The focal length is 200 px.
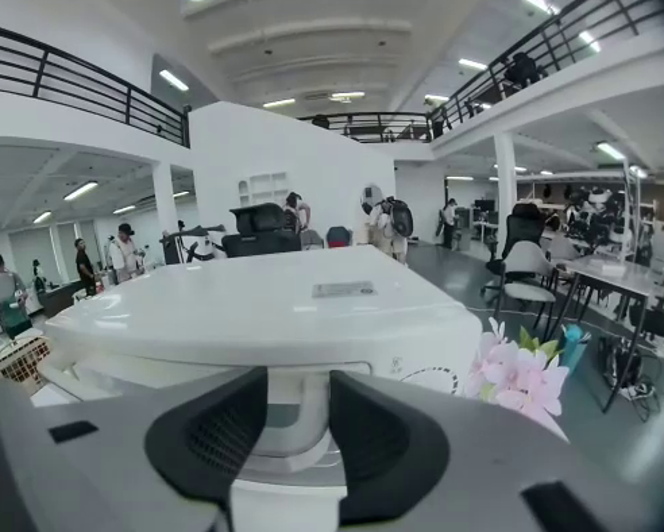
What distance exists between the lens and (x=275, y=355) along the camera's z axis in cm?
10.2

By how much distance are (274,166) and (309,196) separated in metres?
0.892

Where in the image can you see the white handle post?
[313, 409]

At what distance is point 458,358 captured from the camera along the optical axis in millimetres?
112

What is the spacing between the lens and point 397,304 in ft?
0.445

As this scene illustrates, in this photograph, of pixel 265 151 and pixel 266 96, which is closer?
pixel 265 151

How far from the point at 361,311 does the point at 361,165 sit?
4.230 m

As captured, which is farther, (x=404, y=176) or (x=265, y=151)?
(x=404, y=176)

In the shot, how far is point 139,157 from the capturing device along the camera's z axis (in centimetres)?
207.9

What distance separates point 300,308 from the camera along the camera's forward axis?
0.139 m

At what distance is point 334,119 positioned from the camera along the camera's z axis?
5.212m

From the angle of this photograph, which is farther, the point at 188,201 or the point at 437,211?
the point at 437,211

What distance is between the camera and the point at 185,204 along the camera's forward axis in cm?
572.0

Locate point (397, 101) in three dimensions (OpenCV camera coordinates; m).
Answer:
(2.733, -6.223, 6.550)

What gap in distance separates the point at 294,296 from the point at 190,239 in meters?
3.243

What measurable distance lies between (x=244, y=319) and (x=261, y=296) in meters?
0.037

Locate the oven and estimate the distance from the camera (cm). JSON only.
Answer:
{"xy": [270, 313], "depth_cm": 13.3}

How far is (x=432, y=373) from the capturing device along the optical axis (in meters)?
0.113

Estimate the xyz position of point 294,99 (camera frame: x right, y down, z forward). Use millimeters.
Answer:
(-1216, -6596, 6588)
